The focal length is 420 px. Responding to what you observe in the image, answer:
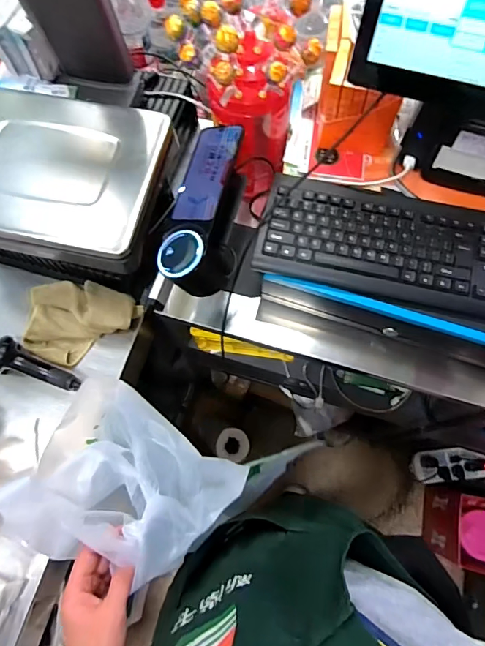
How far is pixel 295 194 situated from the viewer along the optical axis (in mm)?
625

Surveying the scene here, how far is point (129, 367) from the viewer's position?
74.9 cm

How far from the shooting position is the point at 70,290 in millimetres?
743

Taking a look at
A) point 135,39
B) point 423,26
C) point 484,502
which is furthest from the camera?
point 484,502

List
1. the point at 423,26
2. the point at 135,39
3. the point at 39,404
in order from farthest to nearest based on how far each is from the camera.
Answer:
the point at 135,39
the point at 39,404
the point at 423,26

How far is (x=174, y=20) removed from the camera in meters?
0.55

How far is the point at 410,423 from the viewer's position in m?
0.90

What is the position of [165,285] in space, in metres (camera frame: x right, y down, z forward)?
(-0.128, -0.062, 0.706)

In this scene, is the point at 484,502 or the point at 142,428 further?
the point at 484,502

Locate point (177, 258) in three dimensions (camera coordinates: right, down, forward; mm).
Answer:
(-89, -88, 583)

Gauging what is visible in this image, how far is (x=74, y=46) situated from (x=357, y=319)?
24.72 inches

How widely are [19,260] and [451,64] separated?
731 millimetres

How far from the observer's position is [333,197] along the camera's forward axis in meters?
0.62

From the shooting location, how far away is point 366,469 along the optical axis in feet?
4.86

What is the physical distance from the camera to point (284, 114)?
0.65m

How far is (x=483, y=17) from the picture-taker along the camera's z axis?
406 millimetres

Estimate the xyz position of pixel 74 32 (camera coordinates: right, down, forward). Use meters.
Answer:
(-0.261, -0.452, 0.663)

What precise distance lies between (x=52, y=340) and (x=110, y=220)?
23.3 centimetres

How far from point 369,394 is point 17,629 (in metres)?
0.71

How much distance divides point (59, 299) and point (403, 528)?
1332mm

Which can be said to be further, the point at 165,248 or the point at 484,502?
the point at 484,502

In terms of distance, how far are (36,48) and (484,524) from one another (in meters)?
1.49

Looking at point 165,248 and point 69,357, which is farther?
point 69,357
